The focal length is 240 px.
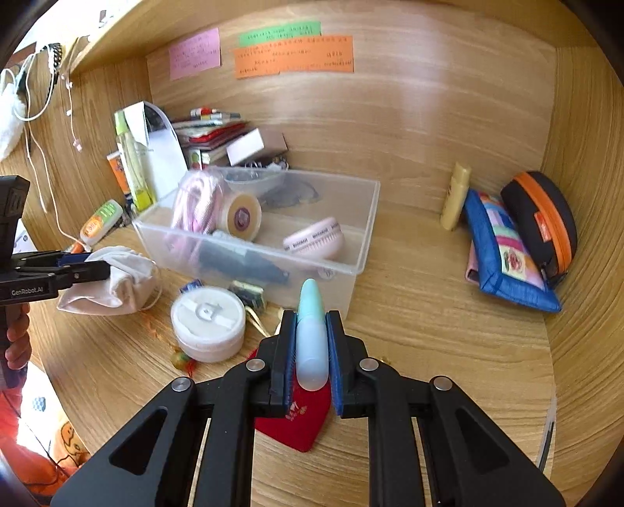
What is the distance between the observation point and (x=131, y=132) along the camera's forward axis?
0.295 m

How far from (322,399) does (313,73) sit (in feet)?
1.339

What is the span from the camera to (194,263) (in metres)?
0.240

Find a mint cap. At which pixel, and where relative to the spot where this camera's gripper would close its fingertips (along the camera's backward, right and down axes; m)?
(311, 335), offset (0.031, 0.000, -0.004)

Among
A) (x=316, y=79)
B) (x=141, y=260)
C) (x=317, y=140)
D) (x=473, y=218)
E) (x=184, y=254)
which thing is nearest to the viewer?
(x=141, y=260)

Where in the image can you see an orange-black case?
(542, 218)

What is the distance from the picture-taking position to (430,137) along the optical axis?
0.289 meters

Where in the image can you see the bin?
[369,218]

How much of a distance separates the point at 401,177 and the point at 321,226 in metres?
0.212

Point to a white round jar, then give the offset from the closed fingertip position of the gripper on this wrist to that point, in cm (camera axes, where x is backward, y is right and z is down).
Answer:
[209,324], offset (-4.7, -8.1, 1.5)

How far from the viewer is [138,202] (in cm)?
36.9

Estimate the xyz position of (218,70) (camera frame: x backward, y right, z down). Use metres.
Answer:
(-0.318, -0.167, -0.349)

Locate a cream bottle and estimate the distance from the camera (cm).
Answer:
(456, 195), 27.6 cm

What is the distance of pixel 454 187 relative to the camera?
0.904ft

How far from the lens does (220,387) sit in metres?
0.065

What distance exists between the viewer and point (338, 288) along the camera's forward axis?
0.187 meters

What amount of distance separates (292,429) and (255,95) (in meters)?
0.457

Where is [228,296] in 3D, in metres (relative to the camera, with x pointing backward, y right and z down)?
(-0.206, -0.072, 0.033)

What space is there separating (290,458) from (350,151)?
394 mm

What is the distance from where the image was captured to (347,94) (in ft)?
0.967

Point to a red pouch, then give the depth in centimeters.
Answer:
(296, 425), 14.2 centimeters

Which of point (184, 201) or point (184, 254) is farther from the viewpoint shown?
point (184, 201)

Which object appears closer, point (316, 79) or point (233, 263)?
point (233, 263)
